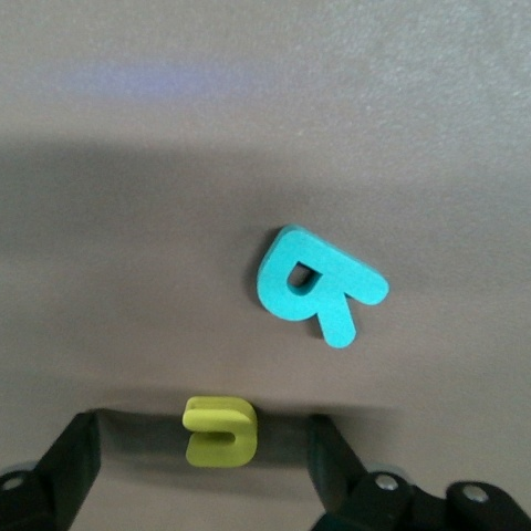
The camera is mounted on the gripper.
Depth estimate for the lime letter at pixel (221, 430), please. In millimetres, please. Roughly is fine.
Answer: 139
